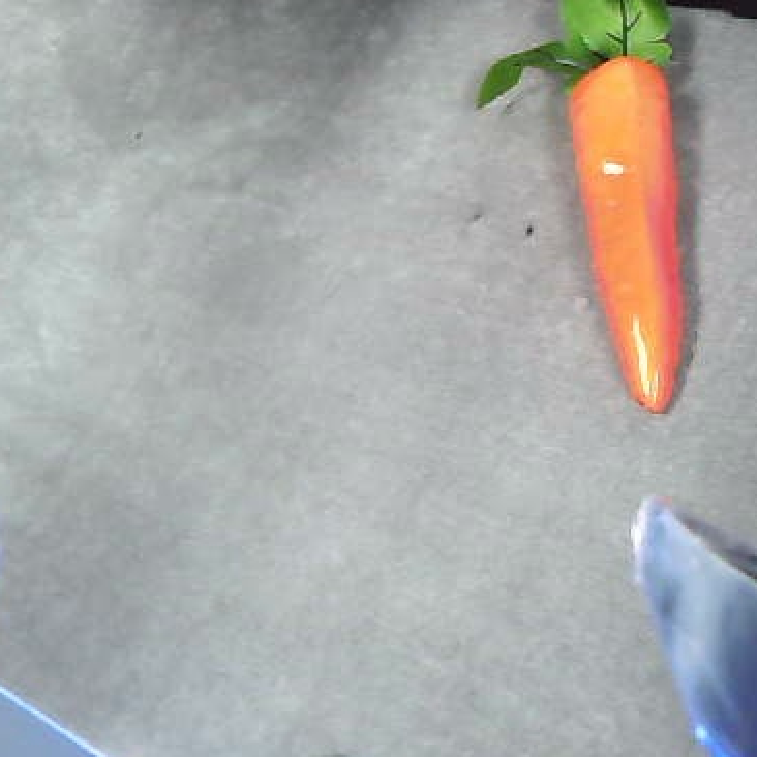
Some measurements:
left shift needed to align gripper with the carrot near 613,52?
no
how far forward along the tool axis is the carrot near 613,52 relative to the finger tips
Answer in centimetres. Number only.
28.2
